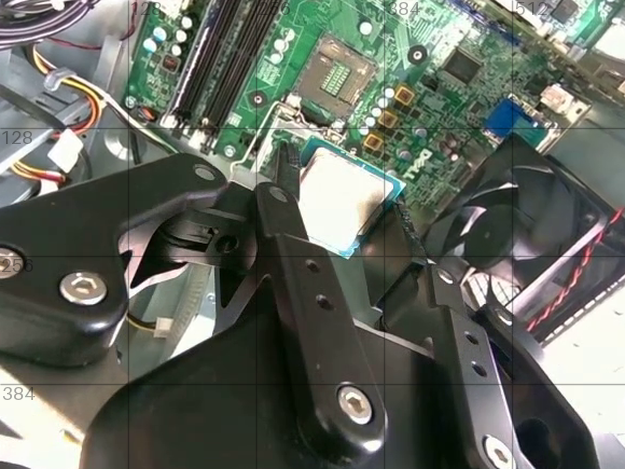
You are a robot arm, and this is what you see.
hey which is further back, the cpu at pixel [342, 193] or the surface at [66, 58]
the surface at [66, 58]
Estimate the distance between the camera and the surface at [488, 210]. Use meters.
about 0.235 meters
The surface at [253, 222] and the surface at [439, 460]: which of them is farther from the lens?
the surface at [253, 222]
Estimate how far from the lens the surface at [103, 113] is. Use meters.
about 0.297 meters
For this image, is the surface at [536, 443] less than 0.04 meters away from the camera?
no
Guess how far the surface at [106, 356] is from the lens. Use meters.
about 0.067 meters
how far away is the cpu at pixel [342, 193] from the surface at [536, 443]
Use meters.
about 0.089 meters
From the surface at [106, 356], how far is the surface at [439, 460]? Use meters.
about 0.056 meters
